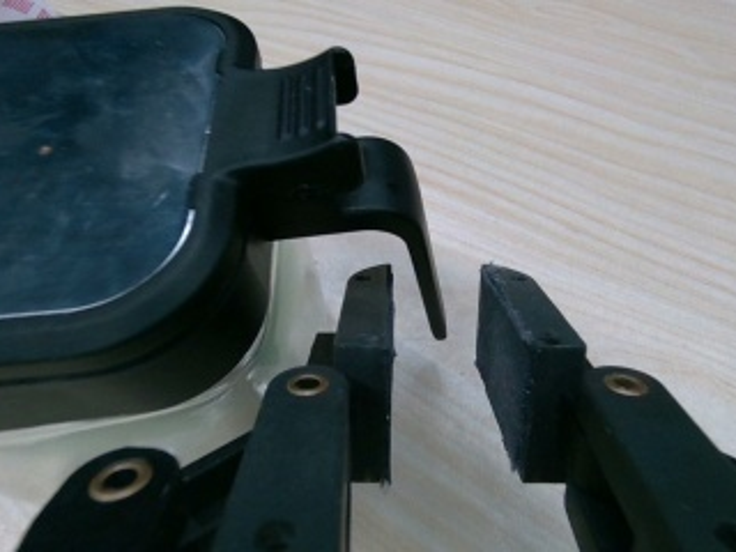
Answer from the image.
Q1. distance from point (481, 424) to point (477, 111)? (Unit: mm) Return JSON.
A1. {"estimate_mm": 131}

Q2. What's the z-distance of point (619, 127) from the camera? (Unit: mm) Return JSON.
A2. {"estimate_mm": 192}

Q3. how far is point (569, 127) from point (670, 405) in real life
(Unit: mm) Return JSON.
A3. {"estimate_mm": 156}

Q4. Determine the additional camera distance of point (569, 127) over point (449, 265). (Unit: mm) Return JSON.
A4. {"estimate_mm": 33}

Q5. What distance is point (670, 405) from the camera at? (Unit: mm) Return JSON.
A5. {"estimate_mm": 64}

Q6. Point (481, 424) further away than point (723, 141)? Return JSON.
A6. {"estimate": false}

